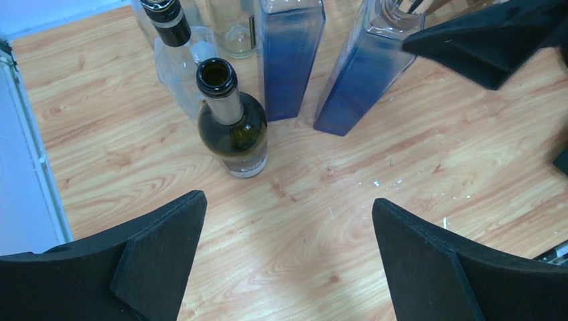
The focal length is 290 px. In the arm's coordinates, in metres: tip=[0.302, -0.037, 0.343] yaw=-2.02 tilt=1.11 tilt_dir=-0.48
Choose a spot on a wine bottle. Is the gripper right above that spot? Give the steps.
Wine bottle: at (231, 124)
Spot straight below the gripper: (278, 222)
Error right in the image ≈ -0.049 m
Error up in the image ≈ 0.082 m
Image right, in the arm's axes = (cos(yaw), sin(yaw)) = (cos(-2.02), sin(-2.02)) = (-0.434, -0.901)
Image up, in the arm's axes = (-sin(yaw), cos(yaw)) = (0.901, -0.434)
Move = error right · image right + error up · image up = -0.049 · (-0.434, -0.901) + 0.082 · (0.901, -0.434) = (0.095, 0.009) m
New position = tip + move = (0.302, -0.037) + (0.095, 0.009) = (0.397, -0.028) m
Length of the move = √(0.095² + 0.009²) = 0.095 m
Lined up (within 0.02 m)? 0.095 ≥ 0.02, so no
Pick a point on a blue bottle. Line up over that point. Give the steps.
Blue bottle: at (291, 19)
Spot straight below the gripper: (278, 222)
Error right in the image ≈ 0.003 m
Error up in the image ≈ 0.165 m
Image right, in the arm's axes = (cos(yaw), sin(yaw)) = (cos(-2.02), sin(-2.02)) = (-0.434, -0.901)
Image up, in the arm's axes = (-sin(yaw), cos(yaw)) = (0.901, -0.434)
Move = error right · image right + error up · image up = 0.003 · (-0.434, -0.901) + 0.165 · (0.901, -0.434) = (0.147, -0.074) m
New position = tip + move = (0.302, -0.037) + (0.147, -0.074) = (0.449, -0.111) m
Length of the move = √(0.147² + (-0.074)²) = 0.165 m
Lined up before moving (within 0.02 m)? 0.165 ≥ 0.02, so no
